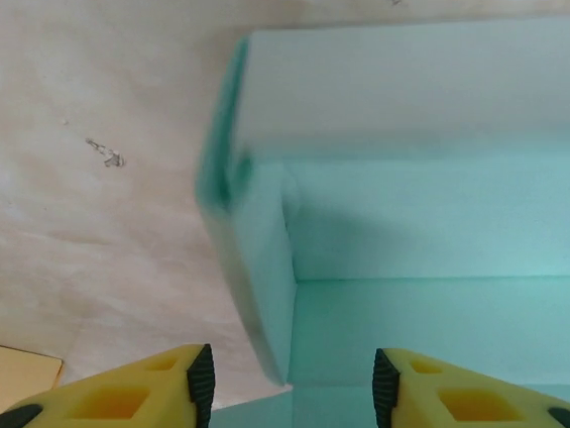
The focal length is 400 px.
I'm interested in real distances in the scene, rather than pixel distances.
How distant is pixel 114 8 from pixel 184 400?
0.267ft

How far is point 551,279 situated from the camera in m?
0.14

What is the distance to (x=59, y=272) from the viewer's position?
0.16m

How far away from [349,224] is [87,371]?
0.669 ft

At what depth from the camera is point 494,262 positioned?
0.457 ft

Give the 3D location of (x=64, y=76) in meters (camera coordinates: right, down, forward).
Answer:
(-0.054, -0.034, 0.098)

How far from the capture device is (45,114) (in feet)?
0.35

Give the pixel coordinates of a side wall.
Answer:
(263, 281)

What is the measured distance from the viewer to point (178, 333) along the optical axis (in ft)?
0.65

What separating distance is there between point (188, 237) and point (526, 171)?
0.11m

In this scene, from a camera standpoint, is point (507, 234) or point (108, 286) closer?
point (507, 234)

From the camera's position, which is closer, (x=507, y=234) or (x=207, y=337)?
(x=507, y=234)

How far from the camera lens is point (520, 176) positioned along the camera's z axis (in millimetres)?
111

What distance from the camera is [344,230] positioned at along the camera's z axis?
12.9cm

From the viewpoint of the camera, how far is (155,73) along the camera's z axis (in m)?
0.10

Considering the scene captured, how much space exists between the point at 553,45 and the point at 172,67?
0.08 metres

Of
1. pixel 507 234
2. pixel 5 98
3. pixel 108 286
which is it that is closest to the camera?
pixel 5 98

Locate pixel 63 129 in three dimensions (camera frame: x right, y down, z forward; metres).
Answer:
(-0.061, -0.023, 0.110)
